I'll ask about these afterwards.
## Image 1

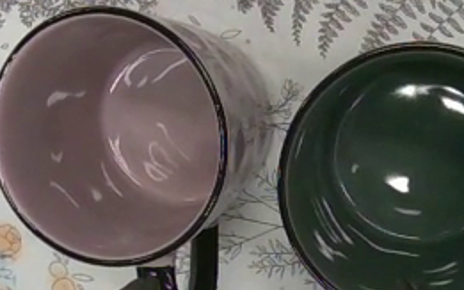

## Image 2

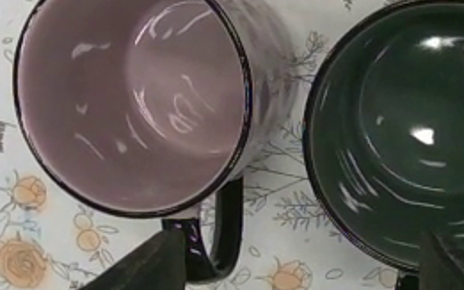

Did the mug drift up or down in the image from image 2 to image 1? down
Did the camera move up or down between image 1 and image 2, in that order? down
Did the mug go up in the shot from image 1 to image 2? yes
